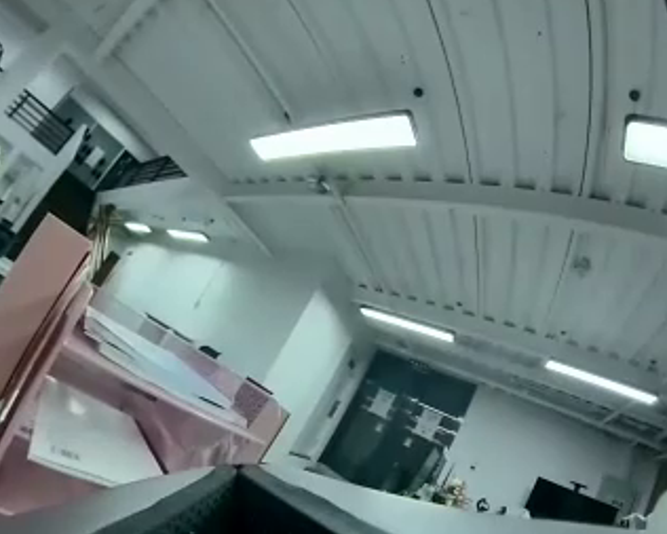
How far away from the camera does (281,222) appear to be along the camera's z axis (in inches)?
156.93

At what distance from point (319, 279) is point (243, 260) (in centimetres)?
137.6

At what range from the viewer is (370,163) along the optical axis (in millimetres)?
2616

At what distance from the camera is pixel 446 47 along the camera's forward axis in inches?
63.91

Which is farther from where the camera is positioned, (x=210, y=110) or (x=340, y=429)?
(x=340, y=429)

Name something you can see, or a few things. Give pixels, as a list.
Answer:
- notebook [169,361]
- organizer [110,414]

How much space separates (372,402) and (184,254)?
158.39 inches

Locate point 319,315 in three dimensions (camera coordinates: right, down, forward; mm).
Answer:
(-160, 611, 4047)

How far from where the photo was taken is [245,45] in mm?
1958

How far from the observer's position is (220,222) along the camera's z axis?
15.132 feet

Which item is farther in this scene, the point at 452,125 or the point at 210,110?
the point at 210,110

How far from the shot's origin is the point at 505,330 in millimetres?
3673

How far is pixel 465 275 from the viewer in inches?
131.25

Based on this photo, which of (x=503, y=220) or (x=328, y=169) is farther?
(x=328, y=169)

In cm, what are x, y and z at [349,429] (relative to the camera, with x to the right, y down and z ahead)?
(35.4, 256.4, 480.3)

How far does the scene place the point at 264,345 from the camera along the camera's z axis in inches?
146.83

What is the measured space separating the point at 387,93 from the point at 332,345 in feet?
10.472

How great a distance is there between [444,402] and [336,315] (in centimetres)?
219.9
